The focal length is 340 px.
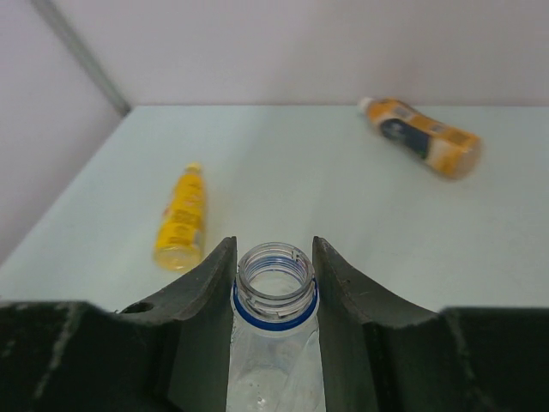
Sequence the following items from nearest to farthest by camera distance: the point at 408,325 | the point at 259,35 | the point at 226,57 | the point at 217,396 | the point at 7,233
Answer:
the point at 408,325, the point at 217,396, the point at 259,35, the point at 226,57, the point at 7,233

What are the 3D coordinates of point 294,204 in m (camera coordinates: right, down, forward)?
(0.027, -0.006, 0.548)

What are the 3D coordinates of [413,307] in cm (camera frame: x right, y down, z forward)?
(3.1, 2.3, 7.6)

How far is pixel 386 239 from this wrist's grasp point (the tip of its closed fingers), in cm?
35.1

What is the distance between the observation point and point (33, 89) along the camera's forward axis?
2.376ft

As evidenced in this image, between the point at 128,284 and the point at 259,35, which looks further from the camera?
the point at 259,35

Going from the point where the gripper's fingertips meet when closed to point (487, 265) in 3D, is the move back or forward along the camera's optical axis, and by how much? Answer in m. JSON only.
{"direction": "forward", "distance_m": 0.258}

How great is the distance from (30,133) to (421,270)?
2.713 feet

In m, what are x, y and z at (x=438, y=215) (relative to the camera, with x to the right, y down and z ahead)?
(0.223, 0.011, 0.465)

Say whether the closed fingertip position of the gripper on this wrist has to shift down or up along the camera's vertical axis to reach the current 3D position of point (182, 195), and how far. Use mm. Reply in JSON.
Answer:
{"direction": "up", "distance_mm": 38}

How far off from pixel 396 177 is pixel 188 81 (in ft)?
1.705

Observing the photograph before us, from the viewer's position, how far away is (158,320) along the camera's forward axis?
6.2 centimetres

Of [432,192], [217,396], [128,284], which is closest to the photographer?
[217,396]

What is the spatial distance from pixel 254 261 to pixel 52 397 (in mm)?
103

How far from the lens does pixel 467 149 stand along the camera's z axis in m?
0.445

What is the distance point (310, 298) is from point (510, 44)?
1.794 feet

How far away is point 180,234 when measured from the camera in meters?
0.492

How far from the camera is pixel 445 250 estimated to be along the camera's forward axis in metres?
0.433

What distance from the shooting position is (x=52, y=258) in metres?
0.634

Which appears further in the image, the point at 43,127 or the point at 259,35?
the point at 43,127

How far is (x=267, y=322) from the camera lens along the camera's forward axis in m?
0.123

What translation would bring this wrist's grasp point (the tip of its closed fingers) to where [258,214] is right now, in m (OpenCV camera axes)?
(-0.031, -0.007, 0.408)

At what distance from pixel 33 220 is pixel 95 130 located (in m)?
0.266

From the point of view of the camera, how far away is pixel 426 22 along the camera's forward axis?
0.493m

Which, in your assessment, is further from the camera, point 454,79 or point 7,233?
point 7,233

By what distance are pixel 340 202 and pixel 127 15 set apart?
1.887 feet

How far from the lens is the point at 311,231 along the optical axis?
50.8 centimetres
